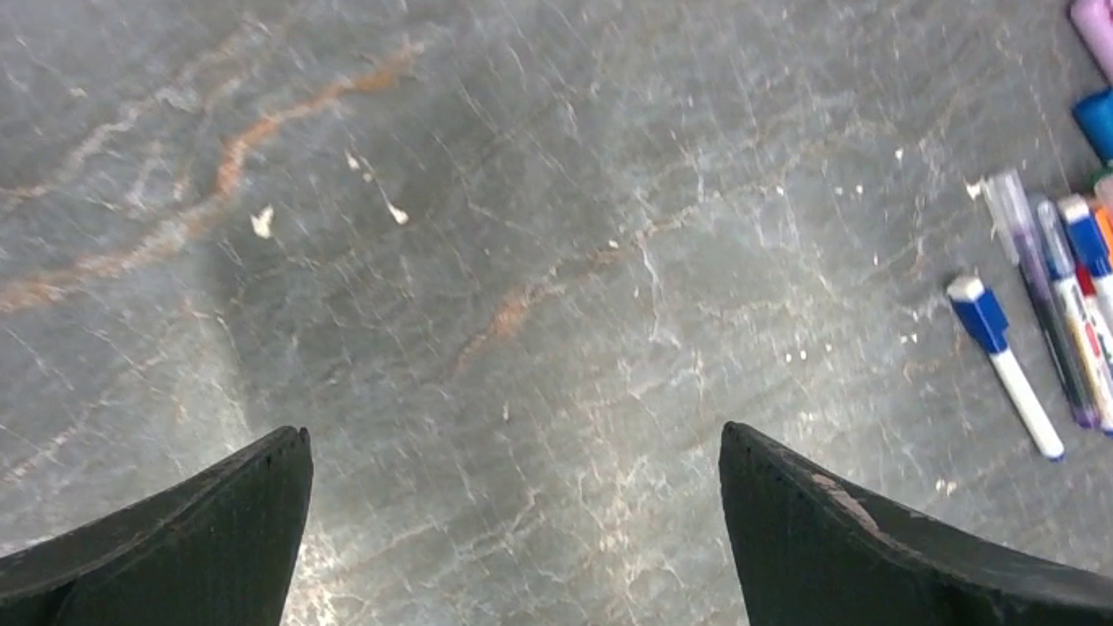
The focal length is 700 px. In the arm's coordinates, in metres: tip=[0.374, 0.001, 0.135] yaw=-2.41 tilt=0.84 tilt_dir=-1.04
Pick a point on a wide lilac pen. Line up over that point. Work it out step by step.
Wide lilac pen: pixel (1110, 17)
Spot straight below the gripper: (441, 378)
Gap right in the picture ≈ 0.309 m
Gap up in the picture ≈ 0.160 m
Picture right, in the arm's axes = (cos(yaw), sin(yaw)) = (cos(-2.41), sin(-2.41)) = (-0.744, -0.668)
Picture up, in the arm's axes = (-sin(yaw), cos(yaw)) = (0.668, -0.744)
Move = gap right · picture right + gap up · picture up = 0.309 · (-0.744, -0.668) + 0.160 · (0.668, -0.744) = (-0.123, -0.325) m
Goal = tip + move = (0.374, 0.001) + (-0.123, -0.325) = (0.251, -0.324) m
Length of the move = √((-0.123)² + (-0.325)²) = 0.347 m
Already lined up (within 0.02 m)? 0.347 ≥ 0.02, so no
